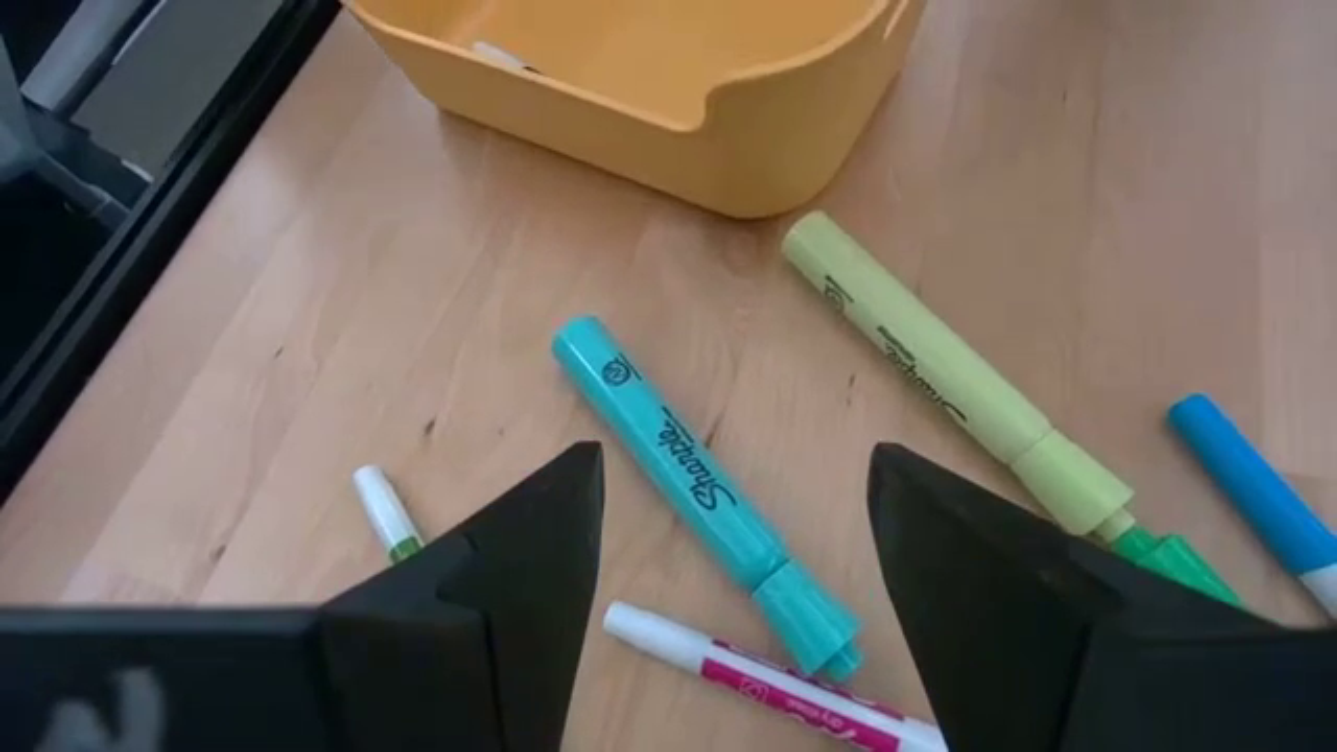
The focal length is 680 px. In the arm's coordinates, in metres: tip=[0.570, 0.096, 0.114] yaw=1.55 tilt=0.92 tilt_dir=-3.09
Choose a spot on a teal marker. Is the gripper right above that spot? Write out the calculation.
Teal marker: at (698, 491)
Where the gripper would land: (736, 611)
Error right in the picture ≈ -0.009 m
Error up in the picture ≈ 0.027 m
Picture right, in the arm's axes = (cos(yaw), sin(yaw)) = (cos(1.55), sin(1.55)) = (0.021, 1.000)
Picture up, in the arm's axes = (-sin(yaw), cos(yaw)) = (-1.000, 0.021)
Move = error right × picture right + error up × picture up = -0.009 × (0.021, 1.000) + 0.027 × (-1.000, 0.021) = (-0.027, -0.008) m
New position = tip + move = (0.570, 0.096) + (-0.027, -0.008) = (0.543, 0.088) m
Length of the move = √((-0.027)² + (-0.008)²) = 0.028 m
Lined up (within 0.02 m)? 0.028 ≥ 0.02, so no
